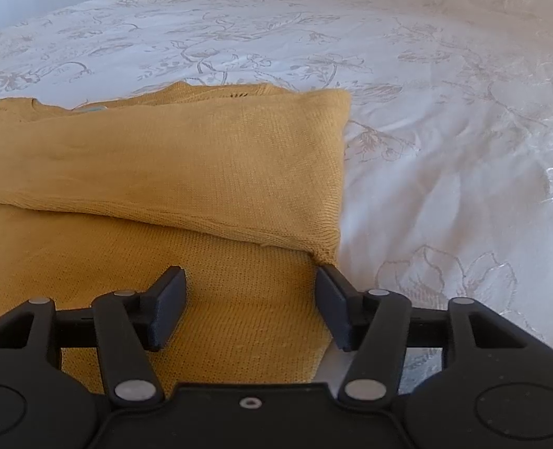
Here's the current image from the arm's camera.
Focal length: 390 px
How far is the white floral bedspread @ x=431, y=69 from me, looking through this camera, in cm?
30.6 cm
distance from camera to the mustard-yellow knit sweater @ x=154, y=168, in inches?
7.2 in
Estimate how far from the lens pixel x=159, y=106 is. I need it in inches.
9.5 in
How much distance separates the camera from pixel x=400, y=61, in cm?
32.3 cm
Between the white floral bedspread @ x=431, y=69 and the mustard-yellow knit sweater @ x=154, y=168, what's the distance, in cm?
25.7 cm
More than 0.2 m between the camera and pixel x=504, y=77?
Yes
